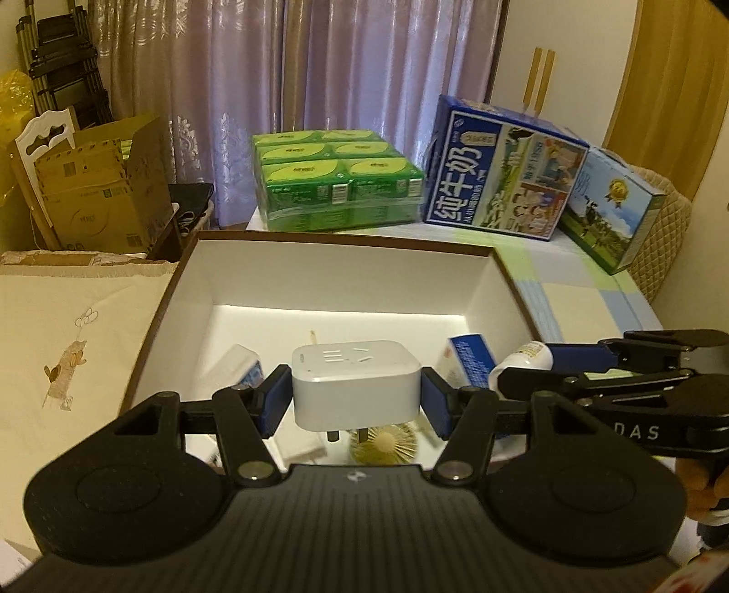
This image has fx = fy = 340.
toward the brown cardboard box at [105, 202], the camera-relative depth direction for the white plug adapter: farther
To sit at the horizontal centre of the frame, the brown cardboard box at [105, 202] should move right.
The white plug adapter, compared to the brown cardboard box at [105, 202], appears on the right side in the image.
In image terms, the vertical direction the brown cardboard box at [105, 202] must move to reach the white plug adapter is down.
